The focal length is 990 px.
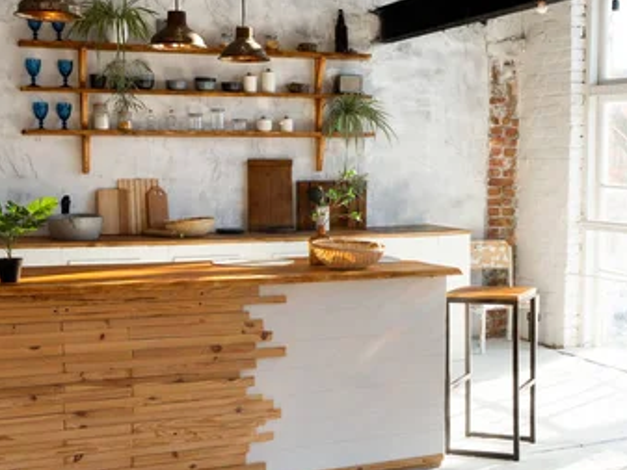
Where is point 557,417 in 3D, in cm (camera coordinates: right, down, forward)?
(145, 109, 582)

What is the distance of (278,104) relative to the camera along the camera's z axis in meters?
7.76

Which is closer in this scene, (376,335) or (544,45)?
(376,335)

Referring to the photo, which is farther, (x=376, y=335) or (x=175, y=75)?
(x=175, y=75)

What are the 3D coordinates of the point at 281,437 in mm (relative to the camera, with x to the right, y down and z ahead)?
(-147, 952, 4666)

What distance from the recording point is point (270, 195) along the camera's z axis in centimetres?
768

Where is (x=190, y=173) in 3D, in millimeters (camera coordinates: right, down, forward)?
(-917, -460, 7526)

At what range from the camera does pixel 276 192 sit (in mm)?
7695

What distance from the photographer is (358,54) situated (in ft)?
25.6

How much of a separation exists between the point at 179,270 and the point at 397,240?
2765 millimetres

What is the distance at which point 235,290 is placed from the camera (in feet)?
14.9

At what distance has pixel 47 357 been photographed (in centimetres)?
430

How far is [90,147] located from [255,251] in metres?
1.41

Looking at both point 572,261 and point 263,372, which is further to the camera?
point 572,261

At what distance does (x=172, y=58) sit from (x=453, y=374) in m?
3.11

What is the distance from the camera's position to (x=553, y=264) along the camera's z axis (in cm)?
793

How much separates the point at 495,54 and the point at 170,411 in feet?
16.3

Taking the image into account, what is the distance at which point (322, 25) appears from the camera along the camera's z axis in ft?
25.6

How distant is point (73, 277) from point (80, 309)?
0.22m

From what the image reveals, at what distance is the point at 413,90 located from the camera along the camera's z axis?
8.12 meters

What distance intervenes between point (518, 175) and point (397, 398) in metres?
4.01
